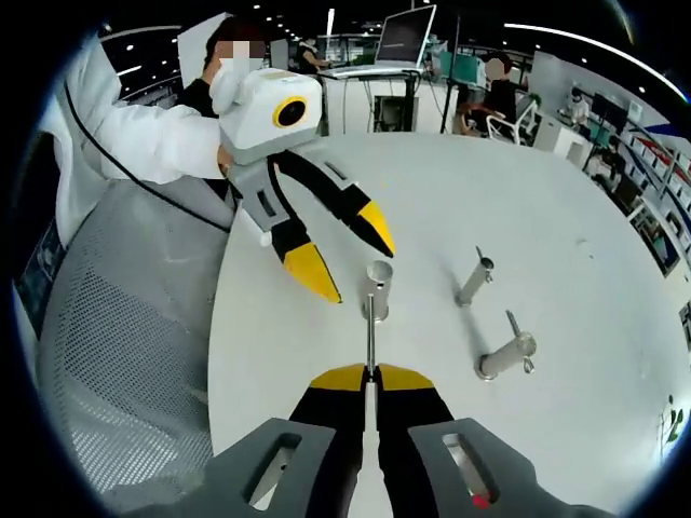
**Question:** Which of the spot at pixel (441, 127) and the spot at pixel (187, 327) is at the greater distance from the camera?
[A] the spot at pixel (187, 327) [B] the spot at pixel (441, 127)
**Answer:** B

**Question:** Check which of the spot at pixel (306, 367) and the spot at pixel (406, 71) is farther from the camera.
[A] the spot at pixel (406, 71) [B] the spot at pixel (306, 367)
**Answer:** A

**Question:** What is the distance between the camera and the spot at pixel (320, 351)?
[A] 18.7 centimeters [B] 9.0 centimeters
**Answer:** A

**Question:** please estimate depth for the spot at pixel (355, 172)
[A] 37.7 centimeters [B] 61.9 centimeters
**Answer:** A

